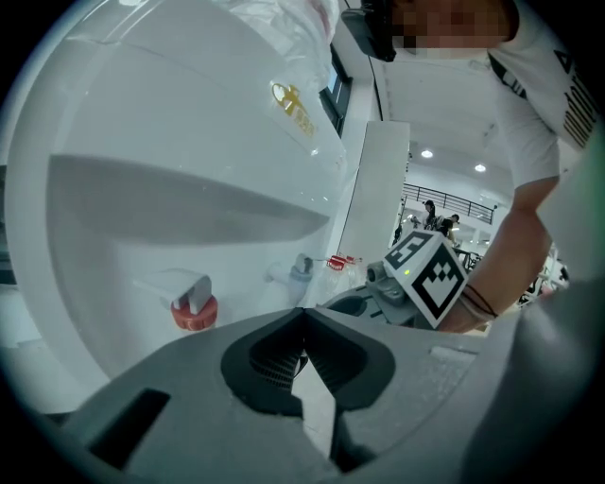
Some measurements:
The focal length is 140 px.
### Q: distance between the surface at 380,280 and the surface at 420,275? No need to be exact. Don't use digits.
six centimetres

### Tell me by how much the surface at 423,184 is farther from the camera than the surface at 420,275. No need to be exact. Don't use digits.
five hundred thirty-one centimetres

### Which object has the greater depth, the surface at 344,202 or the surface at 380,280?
the surface at 344,202

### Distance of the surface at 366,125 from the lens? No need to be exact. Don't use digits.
one hundred fourteen centimetres

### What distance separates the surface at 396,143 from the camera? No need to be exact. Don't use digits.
one hundred one centimetres

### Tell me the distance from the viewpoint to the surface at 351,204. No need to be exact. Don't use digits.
one hundred twenty-five centimetres

